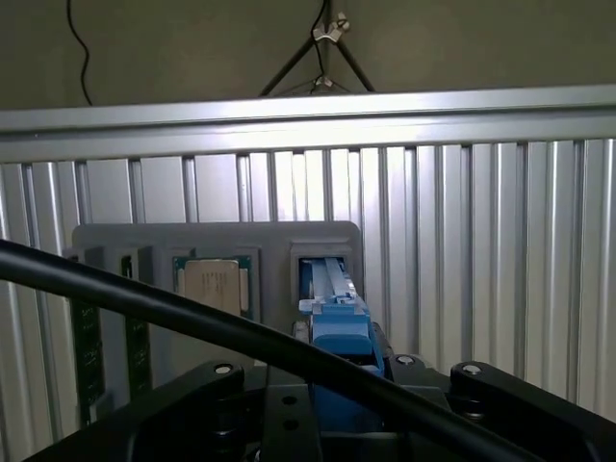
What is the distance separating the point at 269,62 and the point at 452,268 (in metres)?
0.989

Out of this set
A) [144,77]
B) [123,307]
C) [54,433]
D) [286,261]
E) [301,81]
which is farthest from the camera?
[144,77]

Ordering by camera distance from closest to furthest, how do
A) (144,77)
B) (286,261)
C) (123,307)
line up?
(123,307) < (286,261) < (144,77)

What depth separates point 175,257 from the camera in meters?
0.259

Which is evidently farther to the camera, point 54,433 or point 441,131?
point 54,433

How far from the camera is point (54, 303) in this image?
0.283m

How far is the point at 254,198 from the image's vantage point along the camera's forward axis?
0.891 ft

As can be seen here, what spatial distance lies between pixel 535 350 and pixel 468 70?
1029mm

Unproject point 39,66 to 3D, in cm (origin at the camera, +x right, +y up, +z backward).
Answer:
(-77.9, 49.0, -108.9)

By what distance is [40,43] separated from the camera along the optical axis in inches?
42.71

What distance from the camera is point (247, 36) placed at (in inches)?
42.70

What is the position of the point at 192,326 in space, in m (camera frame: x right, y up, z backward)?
(-0.022, -0.018, -0.074)

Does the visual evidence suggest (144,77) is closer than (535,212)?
No

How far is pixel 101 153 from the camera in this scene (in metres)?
0.270

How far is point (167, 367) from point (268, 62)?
39.62 inches

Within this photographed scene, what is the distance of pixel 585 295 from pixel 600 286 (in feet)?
0.040

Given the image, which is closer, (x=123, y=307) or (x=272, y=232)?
(x=123, y=307)

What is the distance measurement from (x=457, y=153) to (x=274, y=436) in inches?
9.73

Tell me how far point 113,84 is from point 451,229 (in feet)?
3.738

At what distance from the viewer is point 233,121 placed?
0.269m

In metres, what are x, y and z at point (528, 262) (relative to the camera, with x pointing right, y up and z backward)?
(0.162, -0.020, -0.276)

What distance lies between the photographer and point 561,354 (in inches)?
11.08

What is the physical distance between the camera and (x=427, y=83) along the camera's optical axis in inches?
42.96
